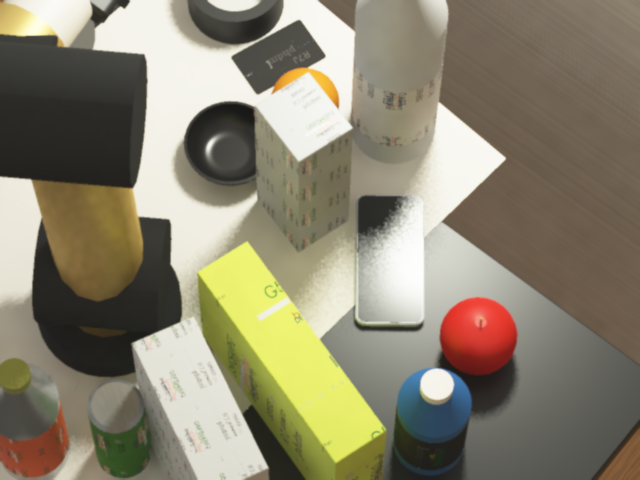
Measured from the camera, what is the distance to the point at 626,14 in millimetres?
2733

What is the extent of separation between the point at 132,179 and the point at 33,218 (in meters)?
0.521

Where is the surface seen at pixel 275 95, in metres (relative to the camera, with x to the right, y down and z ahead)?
(-0.042, -0.136, 2.380)

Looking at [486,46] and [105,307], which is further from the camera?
[486,46]

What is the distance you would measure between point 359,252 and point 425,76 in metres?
0.209

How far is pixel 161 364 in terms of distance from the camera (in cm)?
224.7

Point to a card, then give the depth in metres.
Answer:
(278,56), 2.632 metres

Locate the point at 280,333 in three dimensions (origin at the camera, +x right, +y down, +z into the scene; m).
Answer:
(-0.037, 0.086, 2.336)

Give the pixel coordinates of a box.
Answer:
(303, 161)

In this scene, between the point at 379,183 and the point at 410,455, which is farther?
the point at 379,183

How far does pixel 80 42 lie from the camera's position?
2.633m

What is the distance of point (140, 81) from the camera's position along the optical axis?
2.046m

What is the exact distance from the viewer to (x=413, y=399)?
234.2 centimetres

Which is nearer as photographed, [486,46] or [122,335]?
[122,335]

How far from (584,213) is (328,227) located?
72.4cm

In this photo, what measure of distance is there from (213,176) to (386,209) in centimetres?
17.9

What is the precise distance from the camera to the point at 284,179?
2430 millimetres

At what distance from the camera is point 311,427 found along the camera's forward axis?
229.8cm

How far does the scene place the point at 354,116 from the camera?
8.355ft
